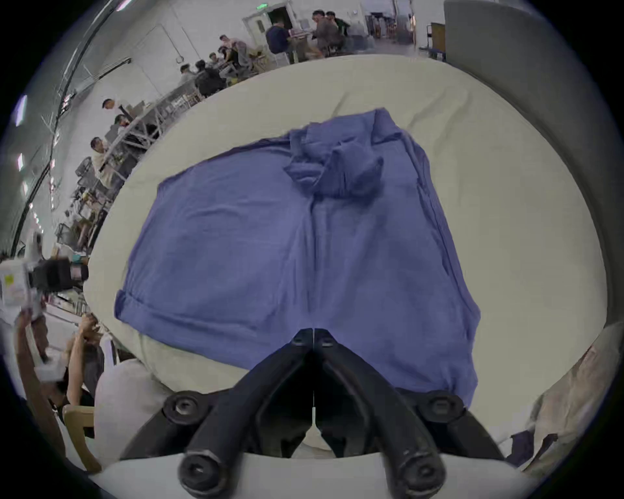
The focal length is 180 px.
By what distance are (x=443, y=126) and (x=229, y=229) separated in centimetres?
41.3

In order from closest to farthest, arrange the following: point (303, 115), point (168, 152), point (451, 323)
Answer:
point (451, 323)
point (303, 115)
point (168, 152)

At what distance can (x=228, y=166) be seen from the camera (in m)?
0.31

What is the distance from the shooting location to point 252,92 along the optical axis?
1.834ft

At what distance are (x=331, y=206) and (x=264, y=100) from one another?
1.712 ft

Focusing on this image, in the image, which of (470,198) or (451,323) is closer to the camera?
(451,323)

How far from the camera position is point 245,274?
0.663 ft

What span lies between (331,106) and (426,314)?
1.397 ft

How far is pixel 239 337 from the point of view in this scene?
174 millimetres

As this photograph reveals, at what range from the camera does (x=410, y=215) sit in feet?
0.59

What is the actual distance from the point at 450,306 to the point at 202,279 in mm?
286

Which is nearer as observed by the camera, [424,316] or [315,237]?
[424,316]

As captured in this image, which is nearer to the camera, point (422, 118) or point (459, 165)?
point (459, 165)

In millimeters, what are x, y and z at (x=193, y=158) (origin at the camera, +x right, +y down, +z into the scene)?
(-314, -244, 387)

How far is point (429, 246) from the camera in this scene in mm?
166

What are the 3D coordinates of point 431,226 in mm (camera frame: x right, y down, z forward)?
(129, -25, 173)

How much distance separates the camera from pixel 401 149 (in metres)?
0.22

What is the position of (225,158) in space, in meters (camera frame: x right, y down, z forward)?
(-0.181, -0.190, 0.329)

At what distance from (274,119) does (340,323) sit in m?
0.44

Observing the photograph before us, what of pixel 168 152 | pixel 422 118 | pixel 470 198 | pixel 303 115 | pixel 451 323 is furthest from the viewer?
pixel 168 152

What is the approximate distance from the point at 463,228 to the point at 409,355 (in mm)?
149

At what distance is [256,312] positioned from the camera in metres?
0.18

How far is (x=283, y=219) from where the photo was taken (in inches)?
8.67
